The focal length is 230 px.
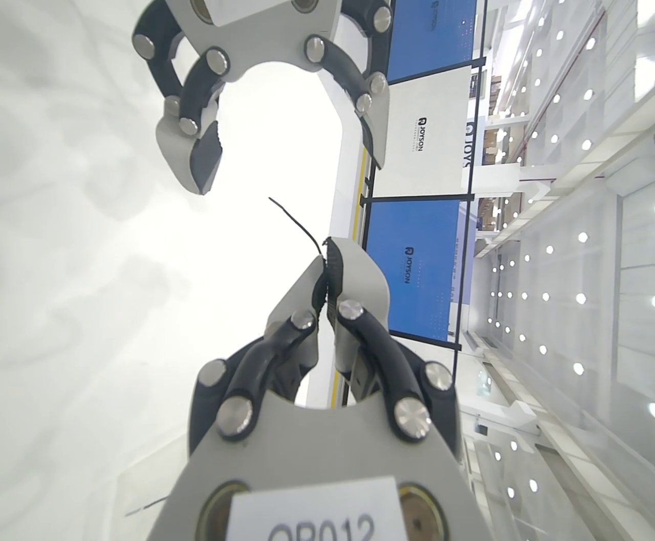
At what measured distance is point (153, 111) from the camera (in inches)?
9.02

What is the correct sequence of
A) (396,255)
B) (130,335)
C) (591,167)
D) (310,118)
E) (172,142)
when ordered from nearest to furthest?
1. (172,142)
2. (130,335)
3. (310,118)
4. (396,255)
5. (591,167)

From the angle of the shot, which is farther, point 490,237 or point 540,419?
point 490,237

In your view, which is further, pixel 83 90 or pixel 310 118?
pixel 310 118

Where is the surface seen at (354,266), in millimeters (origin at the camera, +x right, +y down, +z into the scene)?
(4, 6, 105)

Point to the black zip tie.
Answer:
(298, 223)

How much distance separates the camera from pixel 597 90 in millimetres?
3248

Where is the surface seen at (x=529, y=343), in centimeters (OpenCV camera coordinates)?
(402.5, 196.7, 497.7)

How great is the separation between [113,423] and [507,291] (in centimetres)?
673.2

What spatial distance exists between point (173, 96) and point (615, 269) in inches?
194.56

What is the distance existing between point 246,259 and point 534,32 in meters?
6.859

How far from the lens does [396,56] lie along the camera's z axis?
2.283m

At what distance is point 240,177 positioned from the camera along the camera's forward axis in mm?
322

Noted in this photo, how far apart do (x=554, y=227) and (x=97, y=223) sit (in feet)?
19.664

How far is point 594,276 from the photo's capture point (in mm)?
3499

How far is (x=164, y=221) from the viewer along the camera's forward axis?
25.0 centimetres

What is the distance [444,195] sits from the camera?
186.1 cm

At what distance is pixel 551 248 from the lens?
4.454m
